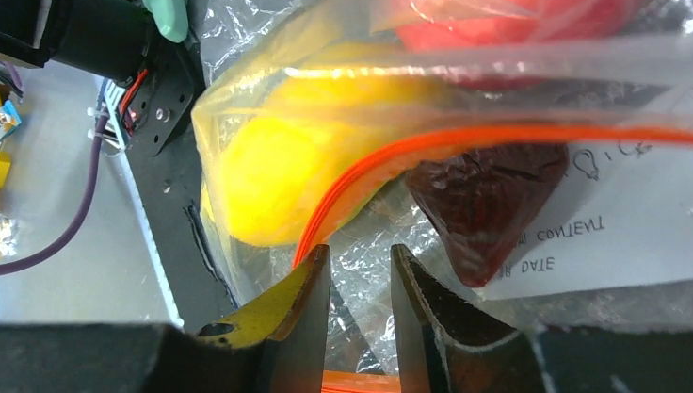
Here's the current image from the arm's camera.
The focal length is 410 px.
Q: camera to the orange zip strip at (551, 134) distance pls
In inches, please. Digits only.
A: 5.5
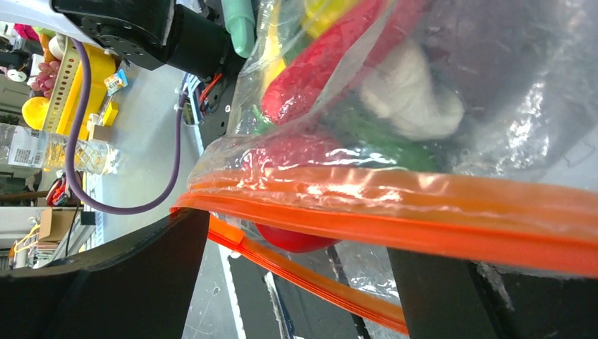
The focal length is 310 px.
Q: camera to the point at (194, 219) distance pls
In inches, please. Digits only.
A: 5.1
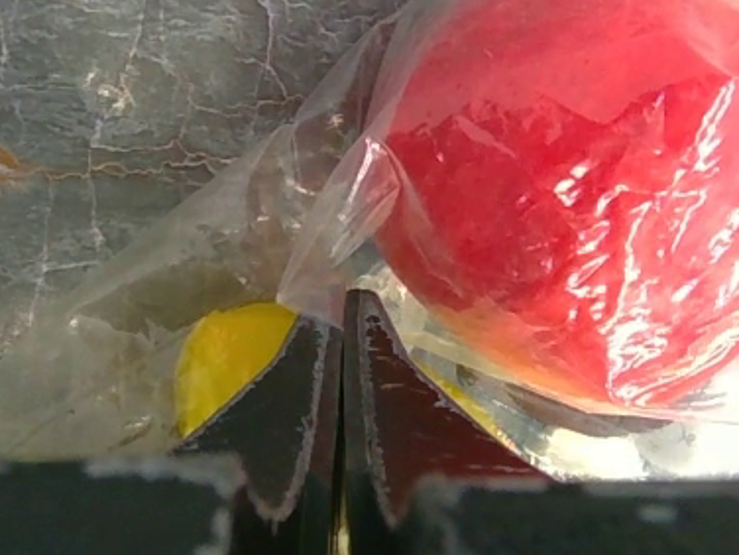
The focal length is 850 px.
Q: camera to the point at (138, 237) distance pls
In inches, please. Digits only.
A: 6.3
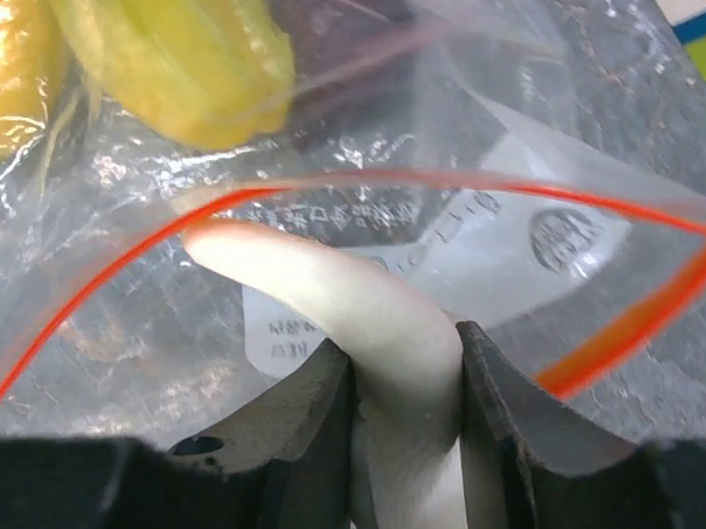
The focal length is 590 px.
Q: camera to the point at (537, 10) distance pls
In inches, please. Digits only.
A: 9.0
